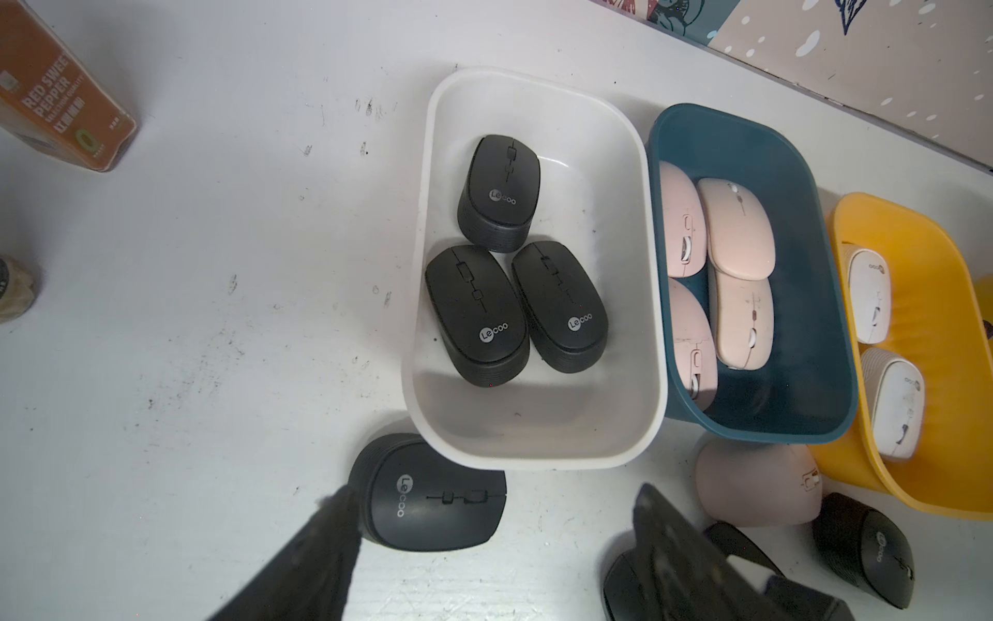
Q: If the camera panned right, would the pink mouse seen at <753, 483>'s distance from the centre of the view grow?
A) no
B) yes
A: A)
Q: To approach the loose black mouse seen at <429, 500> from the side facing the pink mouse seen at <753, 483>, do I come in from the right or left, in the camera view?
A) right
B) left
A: A)
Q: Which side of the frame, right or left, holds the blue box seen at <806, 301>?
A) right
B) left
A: A)
